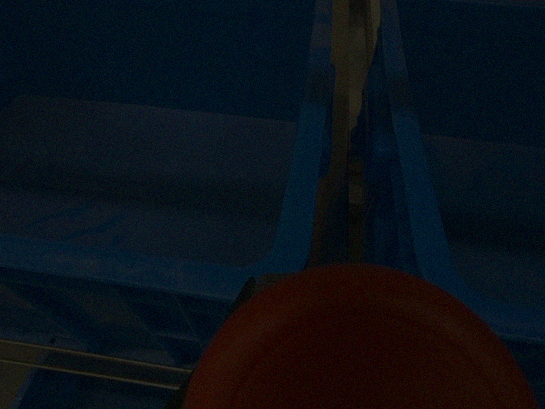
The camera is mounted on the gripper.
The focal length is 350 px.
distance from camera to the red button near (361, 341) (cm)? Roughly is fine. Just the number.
6
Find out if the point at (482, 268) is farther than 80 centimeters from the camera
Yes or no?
no
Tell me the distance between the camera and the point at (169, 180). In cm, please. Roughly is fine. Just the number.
39
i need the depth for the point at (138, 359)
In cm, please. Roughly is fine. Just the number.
26
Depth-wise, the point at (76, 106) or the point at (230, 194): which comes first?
point at (230, 194)
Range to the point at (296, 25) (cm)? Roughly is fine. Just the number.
35
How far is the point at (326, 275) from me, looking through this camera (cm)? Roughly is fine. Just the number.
7
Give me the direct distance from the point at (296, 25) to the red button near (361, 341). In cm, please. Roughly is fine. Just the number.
36
